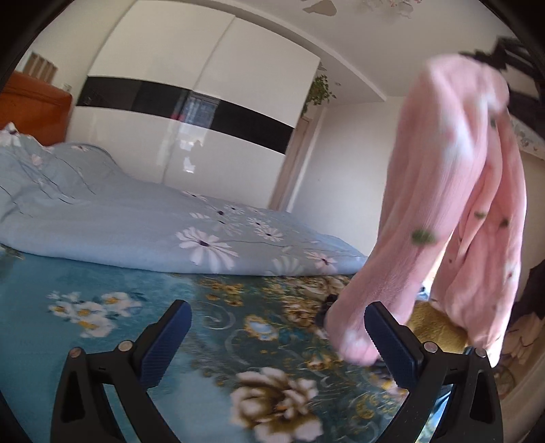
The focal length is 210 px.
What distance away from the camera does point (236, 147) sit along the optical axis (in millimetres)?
1654

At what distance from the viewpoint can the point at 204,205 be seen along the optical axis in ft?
3.608

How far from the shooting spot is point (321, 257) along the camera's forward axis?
81.7cm

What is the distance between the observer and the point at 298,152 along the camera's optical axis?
343.0cm

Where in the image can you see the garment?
(453, 191)

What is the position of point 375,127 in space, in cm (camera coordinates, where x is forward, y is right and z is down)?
(220.3, 128.1, -144.6)

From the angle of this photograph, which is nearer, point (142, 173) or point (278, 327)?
point (278, 327)

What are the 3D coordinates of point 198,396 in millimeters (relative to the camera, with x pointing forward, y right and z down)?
(226, -111, 227)

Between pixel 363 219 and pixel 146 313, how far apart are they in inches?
92.93

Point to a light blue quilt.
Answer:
(136, 218)

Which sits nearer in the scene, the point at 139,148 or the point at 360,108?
the point at 139,148

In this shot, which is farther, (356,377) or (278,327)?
(278,327)

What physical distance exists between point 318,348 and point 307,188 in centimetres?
307.1

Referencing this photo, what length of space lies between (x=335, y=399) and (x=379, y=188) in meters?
2.308

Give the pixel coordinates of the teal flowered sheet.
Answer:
(102, 348)

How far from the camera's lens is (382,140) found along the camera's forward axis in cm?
211.2

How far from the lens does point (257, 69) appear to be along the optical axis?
4.586ft

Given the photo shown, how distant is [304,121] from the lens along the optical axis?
323.1cm

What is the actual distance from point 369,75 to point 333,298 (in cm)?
257.8

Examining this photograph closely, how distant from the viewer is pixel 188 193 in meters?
1.271
